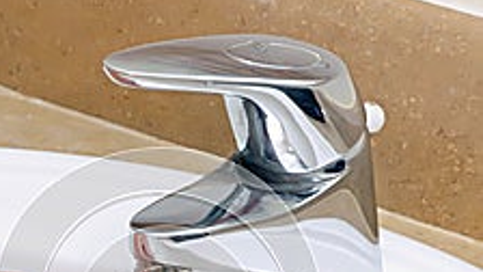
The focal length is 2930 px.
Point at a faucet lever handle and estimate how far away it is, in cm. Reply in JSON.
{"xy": [259, 93], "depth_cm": 128.8}
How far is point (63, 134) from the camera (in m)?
1.602
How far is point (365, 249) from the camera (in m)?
1.357
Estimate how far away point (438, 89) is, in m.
1.472
